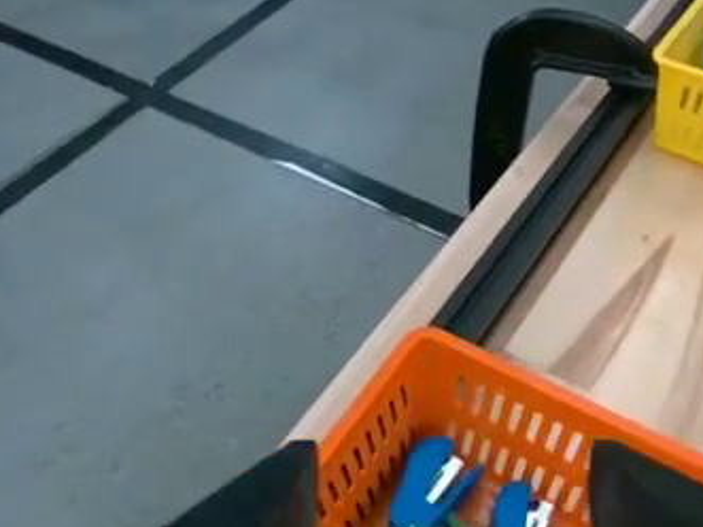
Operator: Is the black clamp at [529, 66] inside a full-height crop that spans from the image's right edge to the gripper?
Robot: Yes.
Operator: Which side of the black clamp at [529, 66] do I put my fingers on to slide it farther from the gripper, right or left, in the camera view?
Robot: Left.
